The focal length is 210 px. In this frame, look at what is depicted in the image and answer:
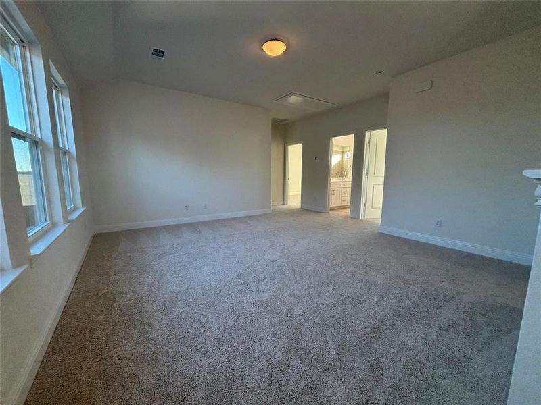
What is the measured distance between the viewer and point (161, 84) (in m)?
4.01

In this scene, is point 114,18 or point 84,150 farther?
point 84,150

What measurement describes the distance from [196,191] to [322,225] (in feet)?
9.36

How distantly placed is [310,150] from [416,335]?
5338mm

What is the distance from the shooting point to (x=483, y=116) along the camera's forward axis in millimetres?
2816

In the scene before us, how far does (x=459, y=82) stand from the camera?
2.96 meters

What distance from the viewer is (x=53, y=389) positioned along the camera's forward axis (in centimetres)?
111

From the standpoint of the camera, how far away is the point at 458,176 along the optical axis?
3.09 metres

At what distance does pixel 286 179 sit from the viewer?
742 cm

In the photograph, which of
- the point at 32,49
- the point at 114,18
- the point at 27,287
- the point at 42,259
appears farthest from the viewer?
the point at 114,18

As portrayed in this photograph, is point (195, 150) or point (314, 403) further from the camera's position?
point (195, 150)

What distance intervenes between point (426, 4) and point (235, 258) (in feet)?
11.0

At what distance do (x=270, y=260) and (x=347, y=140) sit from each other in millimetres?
5708

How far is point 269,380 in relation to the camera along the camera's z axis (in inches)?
45.9

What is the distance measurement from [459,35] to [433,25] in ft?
1.57

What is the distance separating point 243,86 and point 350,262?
3559 mm

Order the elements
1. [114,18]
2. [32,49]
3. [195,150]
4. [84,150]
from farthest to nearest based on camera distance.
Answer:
[195,150] → [84,150] → [114,18] → [32,49]

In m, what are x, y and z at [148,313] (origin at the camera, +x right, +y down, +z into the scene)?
(-0.97, 0.89, 1.71)

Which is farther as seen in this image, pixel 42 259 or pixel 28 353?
pixel 42 259

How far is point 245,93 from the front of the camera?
4430 mm

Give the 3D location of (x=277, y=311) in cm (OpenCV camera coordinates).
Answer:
(6, 89, 174)

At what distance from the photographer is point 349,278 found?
2.29 meters

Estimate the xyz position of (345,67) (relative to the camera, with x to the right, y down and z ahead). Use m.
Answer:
(1.13, -2.05, 3.25)
